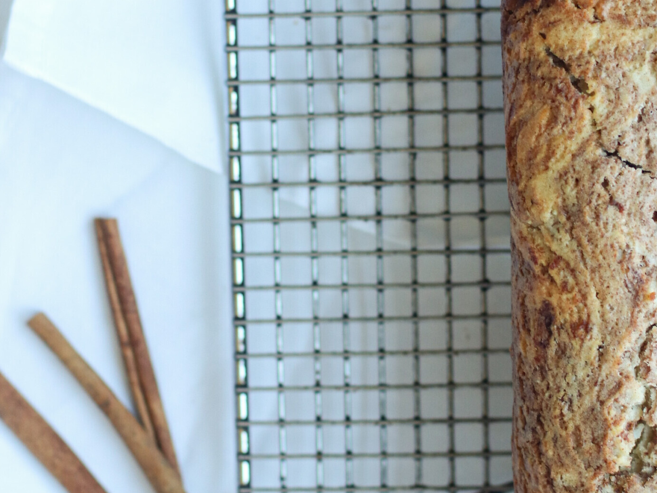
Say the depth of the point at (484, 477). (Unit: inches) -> It's 14.4 inches away.
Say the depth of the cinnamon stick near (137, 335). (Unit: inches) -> It's 14.6 inches away.
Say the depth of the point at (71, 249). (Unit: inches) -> It's 14.7 inches away.
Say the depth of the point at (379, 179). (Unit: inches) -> It's 14.4 inches away.
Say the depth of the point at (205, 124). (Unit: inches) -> It's 14.3 inches away.
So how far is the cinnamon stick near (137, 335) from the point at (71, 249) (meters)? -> 0.033 meters
